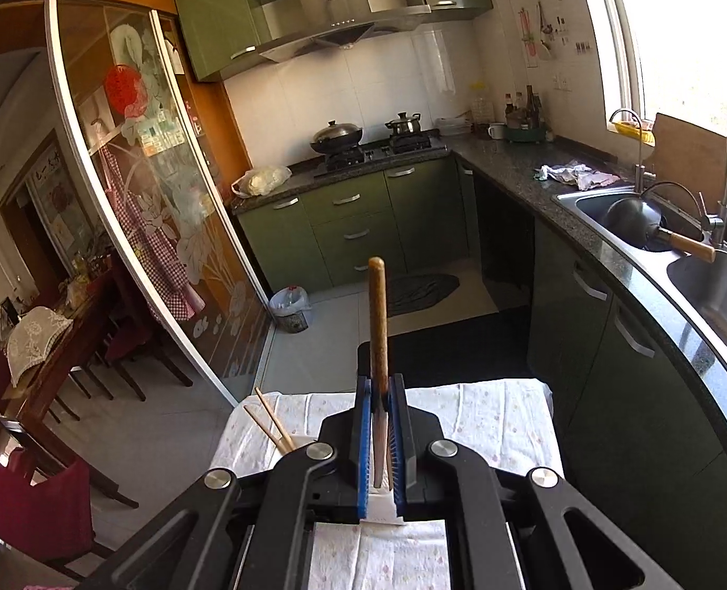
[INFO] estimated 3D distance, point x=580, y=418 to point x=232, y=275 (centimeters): 171
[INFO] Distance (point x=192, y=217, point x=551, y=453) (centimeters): 160
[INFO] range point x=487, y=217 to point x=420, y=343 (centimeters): 70
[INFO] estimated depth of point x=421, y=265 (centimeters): 202
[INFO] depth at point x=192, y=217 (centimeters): 138
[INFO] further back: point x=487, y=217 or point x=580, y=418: point x=487, y=217
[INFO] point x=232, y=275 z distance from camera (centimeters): 168
